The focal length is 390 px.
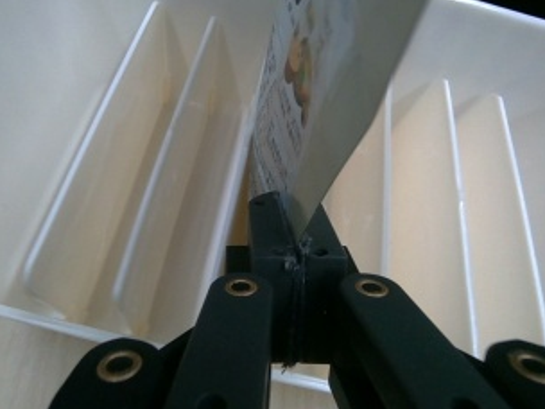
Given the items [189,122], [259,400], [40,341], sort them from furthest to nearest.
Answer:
[189,122]
[40,341]
[259,400]

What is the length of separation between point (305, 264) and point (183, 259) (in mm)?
107

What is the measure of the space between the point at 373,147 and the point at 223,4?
0.334 feet

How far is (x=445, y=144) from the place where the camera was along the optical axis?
0.620ft

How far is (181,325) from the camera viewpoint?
0.163 metres

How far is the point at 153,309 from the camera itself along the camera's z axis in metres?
0.164

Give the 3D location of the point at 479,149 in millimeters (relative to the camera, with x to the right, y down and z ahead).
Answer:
(99, -26, 193)

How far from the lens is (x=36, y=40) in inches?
5.60

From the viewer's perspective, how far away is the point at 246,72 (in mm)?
200

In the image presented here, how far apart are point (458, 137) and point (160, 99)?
15.4 cm

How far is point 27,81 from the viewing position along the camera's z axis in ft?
0.471

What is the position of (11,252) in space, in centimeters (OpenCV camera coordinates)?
(-11.0, 2.0, 15.6)

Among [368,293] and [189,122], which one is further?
[189,122]

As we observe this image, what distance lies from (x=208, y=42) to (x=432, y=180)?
12.6 centimetres

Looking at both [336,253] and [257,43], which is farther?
[257,43]

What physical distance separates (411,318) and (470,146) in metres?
0.158

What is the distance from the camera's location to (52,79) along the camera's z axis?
0.159 meters

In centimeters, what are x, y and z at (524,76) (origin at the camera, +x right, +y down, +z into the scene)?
(11.2, -5.7, 18.0)

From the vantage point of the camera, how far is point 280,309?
82mm

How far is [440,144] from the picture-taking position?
0.191 m

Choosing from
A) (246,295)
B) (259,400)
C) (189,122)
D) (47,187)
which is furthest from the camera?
(189,122)

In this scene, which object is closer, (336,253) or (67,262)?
(336,253)

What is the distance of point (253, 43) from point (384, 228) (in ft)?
0.360
